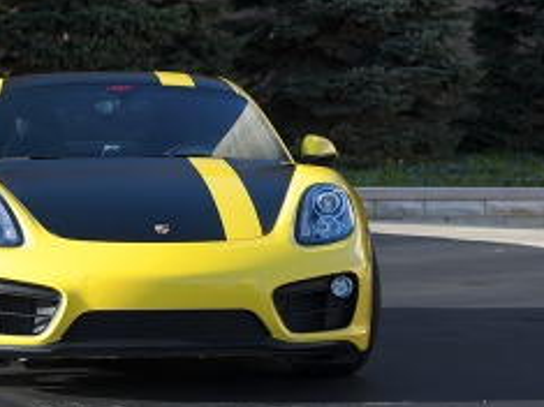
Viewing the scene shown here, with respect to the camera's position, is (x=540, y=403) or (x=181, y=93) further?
(x=181, y=93)

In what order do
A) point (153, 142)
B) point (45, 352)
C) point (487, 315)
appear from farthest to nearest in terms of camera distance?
point (487, 315)
point (153, 142)
point (45, 352)

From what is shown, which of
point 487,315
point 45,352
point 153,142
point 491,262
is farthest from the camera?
point 491,262

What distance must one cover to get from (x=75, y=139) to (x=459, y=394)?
2.27 m

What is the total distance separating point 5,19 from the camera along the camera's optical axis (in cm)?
2301

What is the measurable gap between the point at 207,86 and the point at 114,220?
194cm

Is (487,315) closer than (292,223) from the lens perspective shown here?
No

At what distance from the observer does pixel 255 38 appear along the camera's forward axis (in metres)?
25.9

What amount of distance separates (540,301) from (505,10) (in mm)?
17326

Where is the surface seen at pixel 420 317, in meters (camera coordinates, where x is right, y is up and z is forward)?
(0.88, -0.68, 11.18)

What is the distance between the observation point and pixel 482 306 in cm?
1190

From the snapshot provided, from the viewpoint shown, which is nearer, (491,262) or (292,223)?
(292,223)

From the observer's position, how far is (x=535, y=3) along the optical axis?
28.5 metres

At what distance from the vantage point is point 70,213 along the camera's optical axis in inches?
310

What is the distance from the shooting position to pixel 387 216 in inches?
835

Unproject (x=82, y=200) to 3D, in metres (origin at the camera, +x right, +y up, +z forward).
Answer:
(-0.82, 0.01, 7.99)

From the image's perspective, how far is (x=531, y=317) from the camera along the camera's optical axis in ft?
37.0

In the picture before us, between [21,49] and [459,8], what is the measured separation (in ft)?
34.1

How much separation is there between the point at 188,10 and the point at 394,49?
10.0 ft

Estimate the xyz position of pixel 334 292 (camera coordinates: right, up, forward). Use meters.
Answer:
(0.27, -0.38, 7.99)

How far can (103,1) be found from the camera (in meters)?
23.2

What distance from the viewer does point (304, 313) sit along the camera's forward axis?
26.0 feet

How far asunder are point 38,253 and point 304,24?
17.8 m
